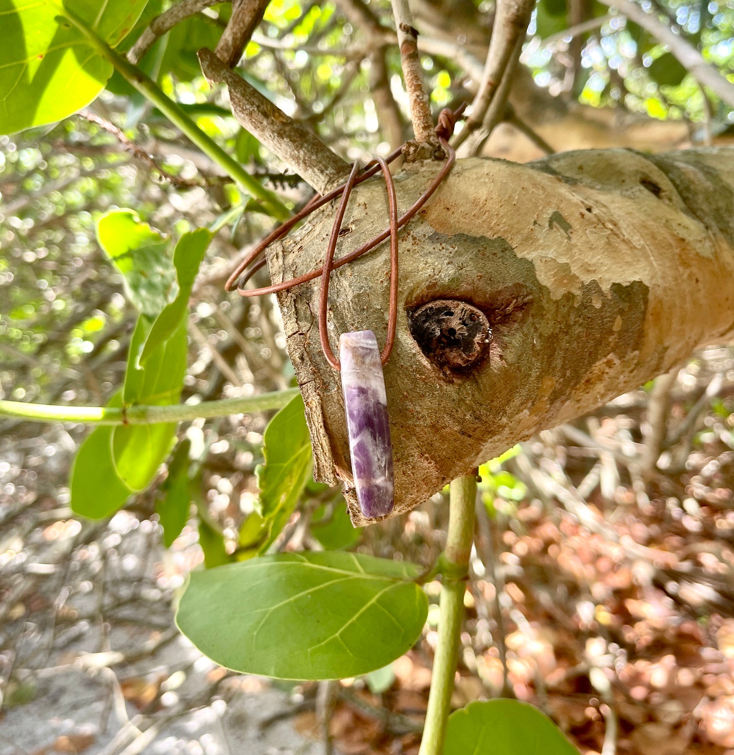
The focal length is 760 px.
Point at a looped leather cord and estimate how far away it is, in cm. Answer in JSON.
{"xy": [353, 255], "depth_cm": 18.5}
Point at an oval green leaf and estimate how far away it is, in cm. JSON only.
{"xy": [305, 613], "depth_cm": 23.8}
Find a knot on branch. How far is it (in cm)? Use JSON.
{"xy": [451, 334], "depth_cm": 18.1}
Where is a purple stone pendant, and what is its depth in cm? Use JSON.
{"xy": [368, 422], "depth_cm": 17.5}
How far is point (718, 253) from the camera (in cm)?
21.6
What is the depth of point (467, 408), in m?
0.183
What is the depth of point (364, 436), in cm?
17.5
